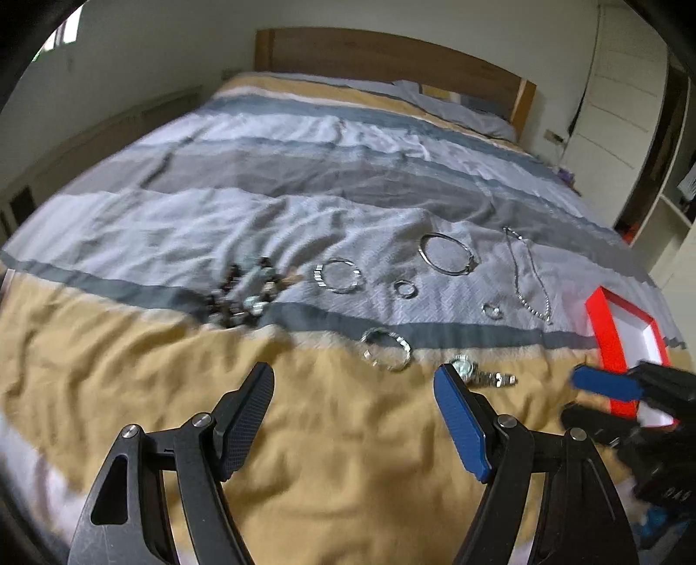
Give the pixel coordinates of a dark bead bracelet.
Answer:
[244,288]

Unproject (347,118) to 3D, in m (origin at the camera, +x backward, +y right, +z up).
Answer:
(-0.755, -0.021, 0.594)

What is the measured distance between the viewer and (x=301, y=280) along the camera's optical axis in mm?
226

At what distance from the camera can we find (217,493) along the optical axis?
4.6 cm

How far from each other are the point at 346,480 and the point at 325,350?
3.53 inches

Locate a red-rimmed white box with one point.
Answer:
[609,334]

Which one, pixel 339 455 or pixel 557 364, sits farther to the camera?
pixel 557 364

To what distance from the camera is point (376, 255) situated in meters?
0.262

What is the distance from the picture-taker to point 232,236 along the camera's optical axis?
0.819 ft

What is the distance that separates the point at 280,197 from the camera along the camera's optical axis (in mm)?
317

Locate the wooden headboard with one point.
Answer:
(391, 57)

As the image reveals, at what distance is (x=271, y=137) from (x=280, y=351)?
0.515 metres

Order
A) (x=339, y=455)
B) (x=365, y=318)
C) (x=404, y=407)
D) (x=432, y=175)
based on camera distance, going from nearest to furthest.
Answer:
(x=339, y=455) → (x=404, y=407) → (x=365, y=318) → (x=432, y=175)

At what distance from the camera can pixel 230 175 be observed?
0.342m

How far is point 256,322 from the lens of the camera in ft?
0.630

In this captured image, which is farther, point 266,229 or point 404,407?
point 266,229

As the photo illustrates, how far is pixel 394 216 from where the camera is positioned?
0.318 m

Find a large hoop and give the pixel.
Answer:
(445,253)

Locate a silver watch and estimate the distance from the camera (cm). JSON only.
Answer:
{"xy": [478, 373], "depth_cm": 19.0}

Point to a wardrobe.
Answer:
[622,108]

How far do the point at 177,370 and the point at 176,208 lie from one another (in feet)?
0.752

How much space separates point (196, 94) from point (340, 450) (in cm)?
219.4

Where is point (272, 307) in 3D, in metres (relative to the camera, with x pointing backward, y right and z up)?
(-0.203, -0.063, -0.009)
